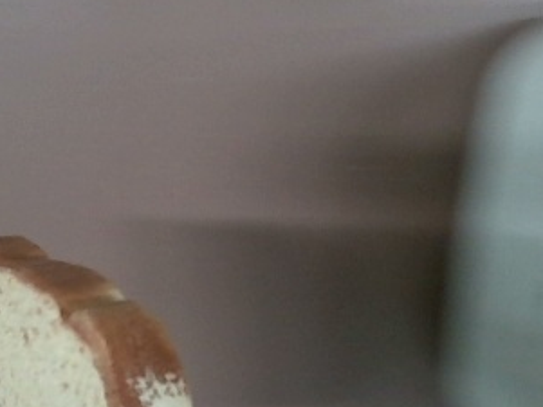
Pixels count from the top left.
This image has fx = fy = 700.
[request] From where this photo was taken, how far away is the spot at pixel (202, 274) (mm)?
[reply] Around 411 mm
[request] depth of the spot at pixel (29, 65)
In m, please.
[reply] Around 0.369 m
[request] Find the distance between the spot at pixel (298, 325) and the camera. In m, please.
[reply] Around 0.428 m
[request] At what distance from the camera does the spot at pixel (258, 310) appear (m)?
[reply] Around 0.422 m
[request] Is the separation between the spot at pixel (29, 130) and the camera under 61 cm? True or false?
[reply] True
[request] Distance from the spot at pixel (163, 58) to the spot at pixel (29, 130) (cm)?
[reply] Around 8.3 cm
